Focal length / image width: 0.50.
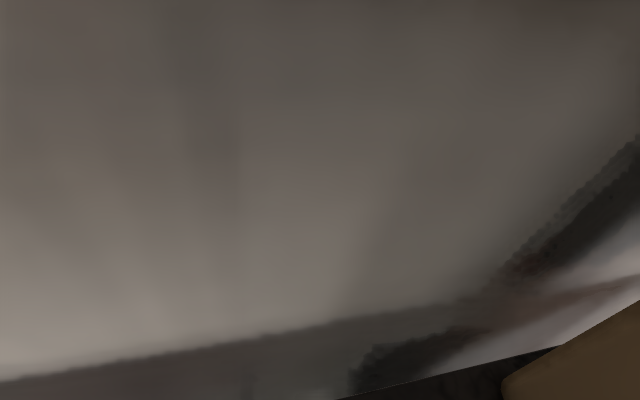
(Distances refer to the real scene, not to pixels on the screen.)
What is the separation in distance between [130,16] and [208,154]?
0.269 ft

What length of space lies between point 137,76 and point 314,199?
144mm

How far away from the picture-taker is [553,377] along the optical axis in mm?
311

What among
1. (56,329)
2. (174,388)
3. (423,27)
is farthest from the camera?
(174,388)

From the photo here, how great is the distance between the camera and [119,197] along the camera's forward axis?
214 millimetres

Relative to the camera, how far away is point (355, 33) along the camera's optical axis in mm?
176

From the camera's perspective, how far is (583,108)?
0.865 feet

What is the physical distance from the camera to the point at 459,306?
1.751 ft

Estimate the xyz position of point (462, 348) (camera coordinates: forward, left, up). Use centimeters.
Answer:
(74.5, -32.2, -33.5)

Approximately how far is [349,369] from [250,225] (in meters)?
0.497

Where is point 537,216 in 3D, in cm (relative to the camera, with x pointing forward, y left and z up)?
(37.7, -24.8, -1.9)

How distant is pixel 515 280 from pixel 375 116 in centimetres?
43.4

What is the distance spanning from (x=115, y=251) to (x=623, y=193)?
53.2cm

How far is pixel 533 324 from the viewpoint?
74.9 cm

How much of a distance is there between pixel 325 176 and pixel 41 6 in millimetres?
174

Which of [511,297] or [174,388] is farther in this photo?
[511,297]

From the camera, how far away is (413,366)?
75.3 centimetres

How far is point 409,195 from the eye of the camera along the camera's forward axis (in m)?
0.289

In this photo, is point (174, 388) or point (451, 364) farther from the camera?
point (451, 364)

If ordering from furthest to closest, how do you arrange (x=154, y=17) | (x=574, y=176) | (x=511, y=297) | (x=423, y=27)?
(x=511, y=297) > (x=574, y=176) > (x=423, y=27) > (x=154, y=17)

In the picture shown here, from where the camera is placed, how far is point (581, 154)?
1.015 ft

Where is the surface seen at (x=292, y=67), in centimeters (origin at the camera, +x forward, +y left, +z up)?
(18.1, 1.5, 7.2)

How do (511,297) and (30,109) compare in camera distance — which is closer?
(30,109)
